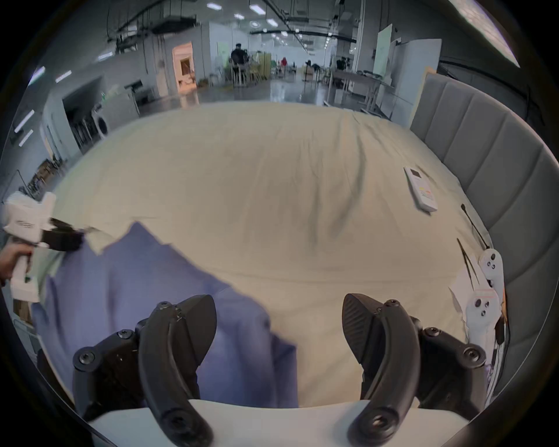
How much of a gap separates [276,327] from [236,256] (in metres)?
0.086

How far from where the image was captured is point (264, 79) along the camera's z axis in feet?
14.732

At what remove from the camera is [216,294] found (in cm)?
14.3

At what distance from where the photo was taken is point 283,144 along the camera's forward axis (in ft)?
1.097

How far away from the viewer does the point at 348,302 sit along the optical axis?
105mm

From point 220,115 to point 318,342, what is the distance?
2.173 ft

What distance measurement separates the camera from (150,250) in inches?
6.63

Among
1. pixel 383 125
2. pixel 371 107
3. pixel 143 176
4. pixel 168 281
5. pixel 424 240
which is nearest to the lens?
pixel 168 281

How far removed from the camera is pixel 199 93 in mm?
3578

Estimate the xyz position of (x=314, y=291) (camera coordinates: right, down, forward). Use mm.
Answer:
(35, 68, 156)

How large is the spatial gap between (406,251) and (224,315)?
0.237m

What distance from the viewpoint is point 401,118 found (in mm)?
1835

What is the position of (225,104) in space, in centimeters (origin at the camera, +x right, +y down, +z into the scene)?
(-25.1, -55.3, 60.8)

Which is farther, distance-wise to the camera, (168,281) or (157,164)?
(157,164)

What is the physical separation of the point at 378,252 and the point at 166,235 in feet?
0.902

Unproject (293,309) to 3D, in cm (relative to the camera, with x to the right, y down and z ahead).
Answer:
(1.4, 8.2, 14.4)

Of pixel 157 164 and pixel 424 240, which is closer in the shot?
pixel 424 240

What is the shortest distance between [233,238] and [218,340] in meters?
0.114

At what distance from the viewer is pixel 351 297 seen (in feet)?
0.337

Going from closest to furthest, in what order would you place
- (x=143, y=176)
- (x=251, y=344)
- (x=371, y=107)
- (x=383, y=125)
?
(x=251, y=344), (x=143, y=176), (x=383, y=125), (x=371, y=107)

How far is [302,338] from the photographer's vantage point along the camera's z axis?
0.127 meters

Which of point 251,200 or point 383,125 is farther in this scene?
point 383,125

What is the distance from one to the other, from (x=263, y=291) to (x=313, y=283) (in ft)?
0.166
